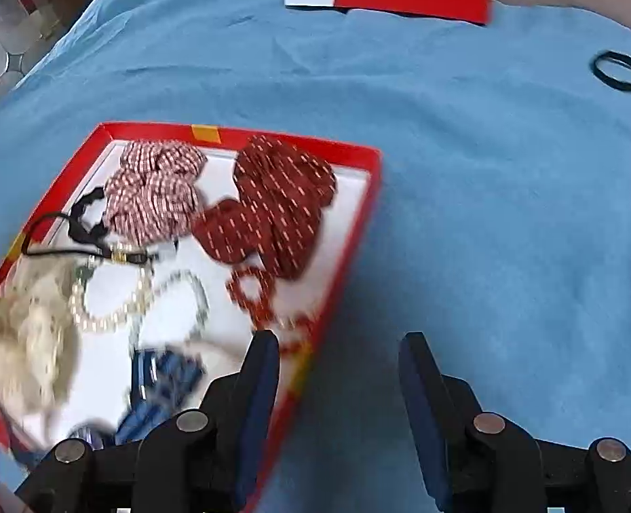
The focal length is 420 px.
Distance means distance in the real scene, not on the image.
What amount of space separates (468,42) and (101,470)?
0.390 meters

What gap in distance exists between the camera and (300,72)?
0.337 m

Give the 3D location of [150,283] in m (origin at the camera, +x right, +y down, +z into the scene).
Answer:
(-0.106, 0.018, 0.255)

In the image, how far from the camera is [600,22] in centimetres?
31.5

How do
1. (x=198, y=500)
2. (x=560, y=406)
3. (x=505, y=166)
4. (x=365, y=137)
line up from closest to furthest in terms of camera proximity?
1. (x=198, y=500)
2. (x=560, y=406)
3. (x=505, y=166)
4. (x=365, y=137)

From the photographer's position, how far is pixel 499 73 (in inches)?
11.36

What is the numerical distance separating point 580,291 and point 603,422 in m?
0.072

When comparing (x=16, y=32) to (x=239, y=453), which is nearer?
(x=239, y=453)

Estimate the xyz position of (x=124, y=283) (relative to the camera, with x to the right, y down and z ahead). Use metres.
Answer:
(-0.128, 0.019, 0.260)

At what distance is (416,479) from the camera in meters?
0.170

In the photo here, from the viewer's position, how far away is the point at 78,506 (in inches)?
2.19

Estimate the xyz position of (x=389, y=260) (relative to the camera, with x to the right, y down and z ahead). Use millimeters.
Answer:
(41, 2, 232)

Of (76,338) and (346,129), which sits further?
(346,129)

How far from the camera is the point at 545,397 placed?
17.2 centimetres

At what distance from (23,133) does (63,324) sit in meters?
0.367

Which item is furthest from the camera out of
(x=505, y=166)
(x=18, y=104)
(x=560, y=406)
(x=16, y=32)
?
(x=16, y=32)

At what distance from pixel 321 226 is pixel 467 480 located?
0.633 ft

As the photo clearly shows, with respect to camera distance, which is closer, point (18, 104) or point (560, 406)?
point (560, 406)

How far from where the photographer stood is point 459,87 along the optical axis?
28.6cm

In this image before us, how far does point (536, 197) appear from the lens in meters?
0.225

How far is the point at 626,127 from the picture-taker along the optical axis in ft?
0.759

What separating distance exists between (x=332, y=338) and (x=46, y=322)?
18.1 centimetres

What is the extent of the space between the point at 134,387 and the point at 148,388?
0.037 m
